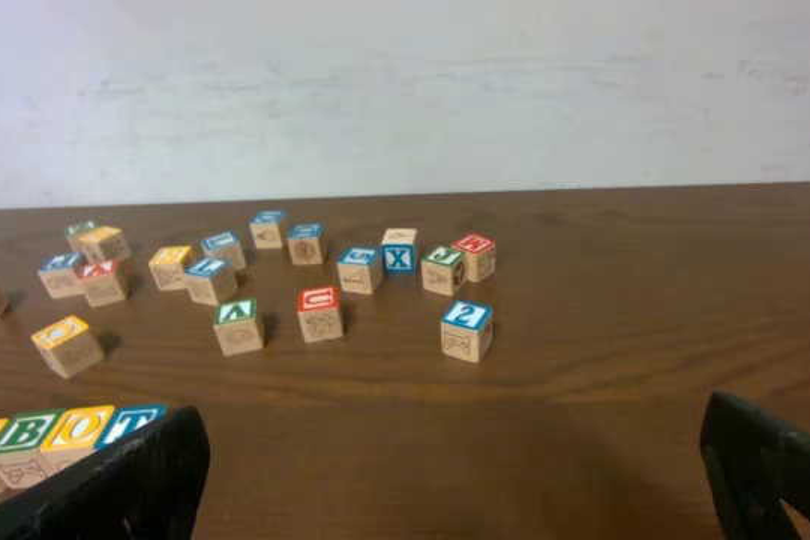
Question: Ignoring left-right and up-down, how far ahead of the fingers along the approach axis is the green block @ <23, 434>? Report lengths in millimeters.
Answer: 138

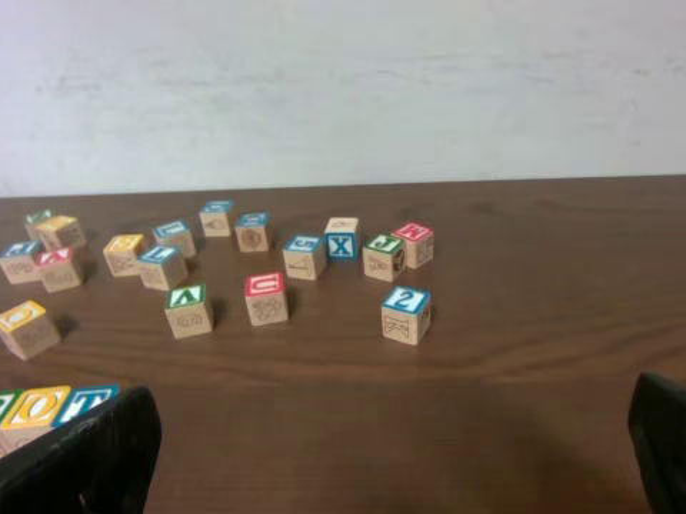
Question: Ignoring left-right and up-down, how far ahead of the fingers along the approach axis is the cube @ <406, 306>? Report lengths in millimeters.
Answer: 225

